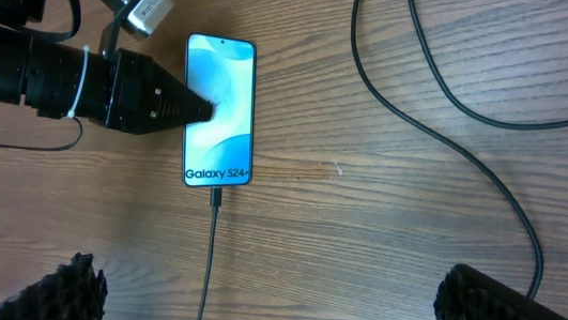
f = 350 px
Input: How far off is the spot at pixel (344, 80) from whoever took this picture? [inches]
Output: 13.5
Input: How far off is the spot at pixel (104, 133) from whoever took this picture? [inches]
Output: 20.0
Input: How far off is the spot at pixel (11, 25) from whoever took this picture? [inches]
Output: 10.1
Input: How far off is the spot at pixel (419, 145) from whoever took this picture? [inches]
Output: 12.3
